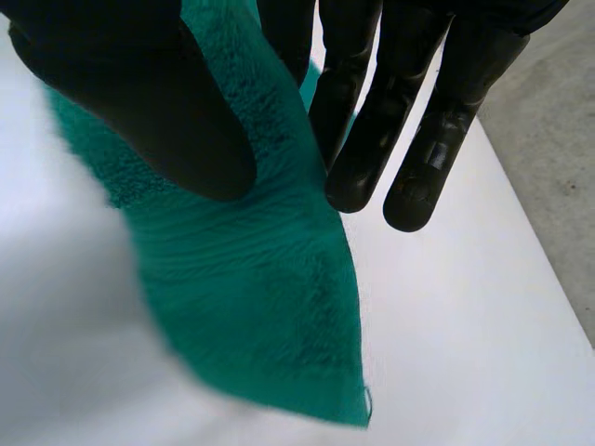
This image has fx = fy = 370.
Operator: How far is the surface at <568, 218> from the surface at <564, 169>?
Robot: 7.9 centimetres
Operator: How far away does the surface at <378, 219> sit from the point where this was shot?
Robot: 35.9 centimetres
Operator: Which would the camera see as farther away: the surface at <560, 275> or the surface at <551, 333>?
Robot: The surface at <560, 275>
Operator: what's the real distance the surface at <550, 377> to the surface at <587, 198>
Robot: 28.4 centimetres
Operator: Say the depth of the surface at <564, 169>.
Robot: 57.4 centimetres
